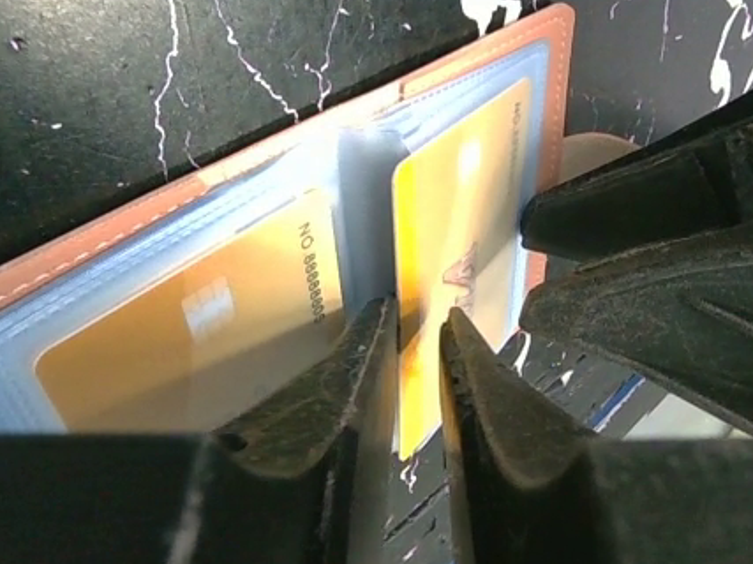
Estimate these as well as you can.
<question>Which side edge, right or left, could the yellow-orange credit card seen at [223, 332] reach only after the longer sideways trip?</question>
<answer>Right</answer>
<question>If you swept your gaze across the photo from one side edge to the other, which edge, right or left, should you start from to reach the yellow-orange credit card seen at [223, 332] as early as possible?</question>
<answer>Left</answer>
